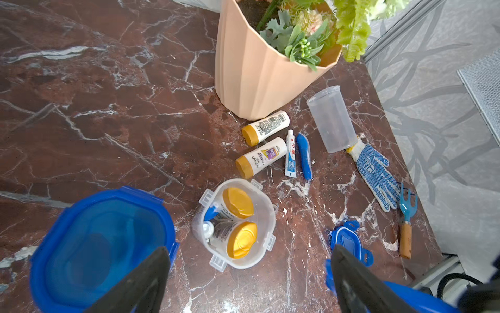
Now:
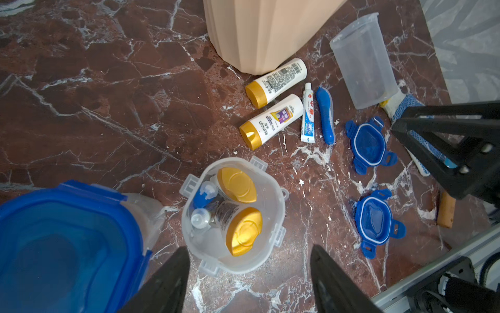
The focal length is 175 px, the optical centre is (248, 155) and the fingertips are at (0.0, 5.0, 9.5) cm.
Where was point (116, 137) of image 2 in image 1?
[131, 161]
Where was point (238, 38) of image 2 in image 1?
[240, 94]
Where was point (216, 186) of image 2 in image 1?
[220, 203]
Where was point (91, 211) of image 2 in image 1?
[141, 207]
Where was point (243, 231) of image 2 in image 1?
[242, 238]
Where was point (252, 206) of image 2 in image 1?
[249, 220]
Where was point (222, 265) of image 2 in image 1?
[227, 260]
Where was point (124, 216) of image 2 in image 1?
[164, 212]
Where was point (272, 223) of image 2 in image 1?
[264, 233]
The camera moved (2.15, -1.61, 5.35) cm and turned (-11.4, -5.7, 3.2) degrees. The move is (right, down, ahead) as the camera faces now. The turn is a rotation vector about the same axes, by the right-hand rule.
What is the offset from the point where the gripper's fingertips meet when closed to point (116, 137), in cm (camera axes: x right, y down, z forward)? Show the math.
In image 1: (131, 161)
Lens distortion: small
Without the rotation = (131, 161) rotated by (11.4, 5.7, -3.2) degrees = (153, 132)
Shift in x = 153 - 116 = 37 px
Pixels from centre = 153 - 248 = -95 px
Depth = (focal length * move right - pixels from centre * move ahead) / shift = (175 * 2.15 - (-95) * 5.35) / 37 = (376.25 - (-508.25)) / 37 = 884.5 / 37 = 23.9 cm
Right of the camera = (x - centre x) * depth / focal length = (116 - 248) * 23.9 / 175 = -18.0 cm
Down from the camera = (y - centre y) * depth / focal length = (137 - 155) * 23.9 / 175 = -2.5 cm
Offset = (right, down, depth) - fingertips = (-18.0, -2.5, 23.9) - (0.0, 5.0, 9.5) = (-18.0, -7.5, 14.4) cm
Would the fingertips close on that exact spot? no
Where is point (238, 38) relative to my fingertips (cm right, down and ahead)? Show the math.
In image 1: (240, 94)
Lens distortion: small
Without the rotation = (240, 94) rotated by (11.4, 5.7, -3.2) degrees = (253, 52)
Shift in x = 253 - 238 = 15 px
Pixels from centre = 253 - 248 = 5 px
Depth = (focal length * move right - pixels from centre * move ahead) / shift = (175 * 2.15 - 5 * 5.35) / 15 = (376.25 - 26.75) / 15 = 349.5 / 15 = 23.3 cm
Right of the camera: about -1.3 cm
Down from the camera: about -14.7 cm
Offset = (right, down, depth) - fingertips = (-1.3, -14.7, 23.3) - (0.0, 5.0, 9.5) = (-1.3, -19.7, 13.8) cm
Would the fingertips close on that exact spot? no
